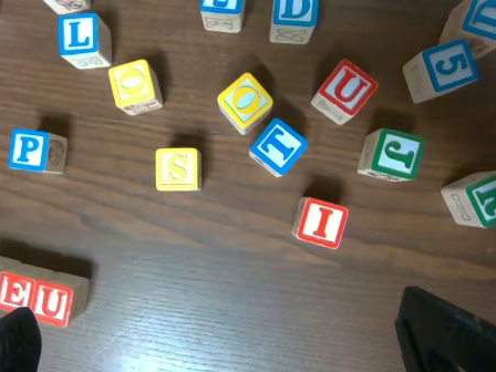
1. If the robot picked up the yellow-topped cube at (177, 159), which horizontal direction would it need to carry it to reach the wooden cube at (347, 90)?
Options: left | right
right
2. Is advancing the gripper 29 cm enough to take its fingertips past the wooden cube at (347, 90)?
Options: No | Yes
Yes
3. quick one: in the image, would the wooden cube at (347, 90) go down or up to get to the yellow-topped cube at (177, 159)?
Options: down | up
down
